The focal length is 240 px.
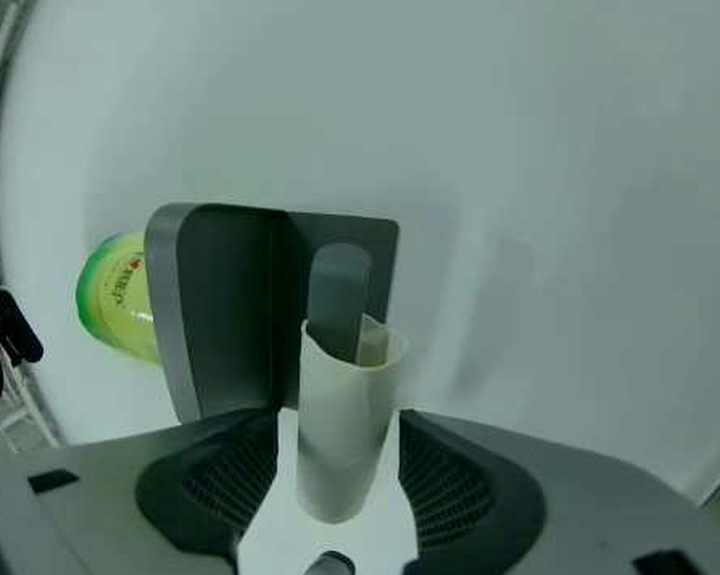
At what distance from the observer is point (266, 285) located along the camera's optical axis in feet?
0.518

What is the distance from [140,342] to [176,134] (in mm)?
168

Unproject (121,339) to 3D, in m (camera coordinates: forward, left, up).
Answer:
(0.088, 0.120, -0.027)

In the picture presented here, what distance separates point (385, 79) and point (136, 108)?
23.3 centimetres

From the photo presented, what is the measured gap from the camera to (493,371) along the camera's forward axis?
154 mm

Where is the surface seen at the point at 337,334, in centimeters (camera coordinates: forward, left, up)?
(9.5, 0.9, -1.9)

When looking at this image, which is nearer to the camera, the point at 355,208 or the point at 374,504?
the point at 355,208

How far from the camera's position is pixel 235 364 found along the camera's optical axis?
0.410 feet

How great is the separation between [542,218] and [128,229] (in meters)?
0.339

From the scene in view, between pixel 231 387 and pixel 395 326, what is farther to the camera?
pixel 395 326

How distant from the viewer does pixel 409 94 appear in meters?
0.123

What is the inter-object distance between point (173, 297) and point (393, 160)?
135mm

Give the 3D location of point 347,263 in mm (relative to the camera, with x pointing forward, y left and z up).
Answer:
(94, 5, 9)

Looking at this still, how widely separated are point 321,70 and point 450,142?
0.094 m

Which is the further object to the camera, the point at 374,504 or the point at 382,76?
the point at 374,504

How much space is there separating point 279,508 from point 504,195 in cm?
38.8

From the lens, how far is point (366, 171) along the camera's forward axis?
0.138 m

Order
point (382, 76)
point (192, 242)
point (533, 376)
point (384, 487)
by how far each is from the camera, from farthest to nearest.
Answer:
point (384, 487)
point (533, 376)
point (382, 76)
point (192, 242)

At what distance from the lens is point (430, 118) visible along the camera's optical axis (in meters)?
0.125

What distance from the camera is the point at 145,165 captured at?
154 mm

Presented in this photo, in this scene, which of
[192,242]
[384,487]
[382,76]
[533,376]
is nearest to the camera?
[192,242]

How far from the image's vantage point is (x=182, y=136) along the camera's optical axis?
0.145 m

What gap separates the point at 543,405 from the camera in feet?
0.504
